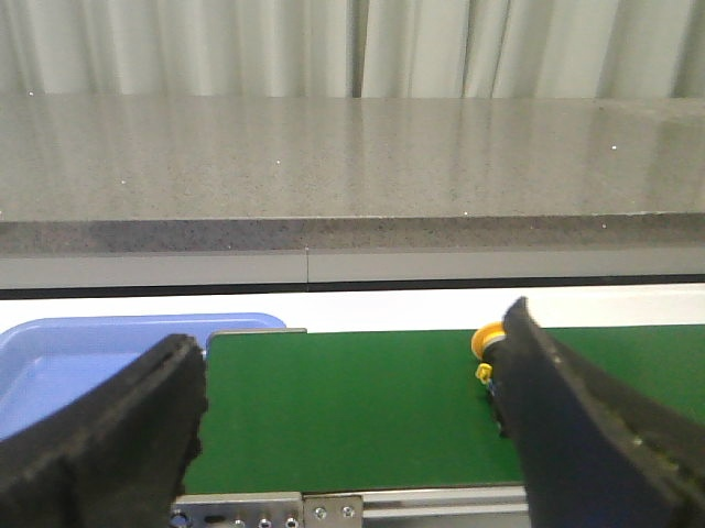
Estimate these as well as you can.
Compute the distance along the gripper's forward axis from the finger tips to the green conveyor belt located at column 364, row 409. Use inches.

About 7.9 inches

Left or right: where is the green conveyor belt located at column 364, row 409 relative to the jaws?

Right

